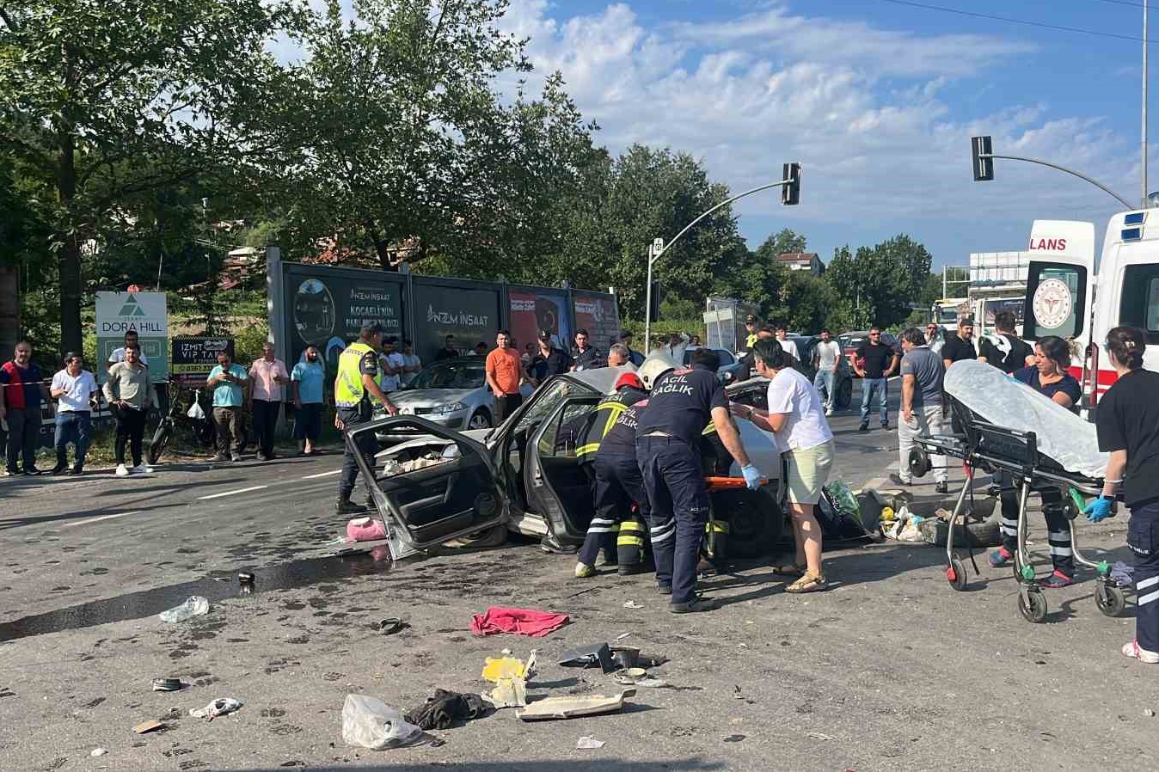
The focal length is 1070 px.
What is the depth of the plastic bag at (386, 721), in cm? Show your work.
Endpoints: (341, 718), (424, 734)
Real size ≈ 34.4 cm
Apparent size = √((424 - 341)² + (734 - 718)²) = 85 px
Distance from the camera = focal length × real size / apparent size = 1070 × 34.4 / 85 = 433.0 cm
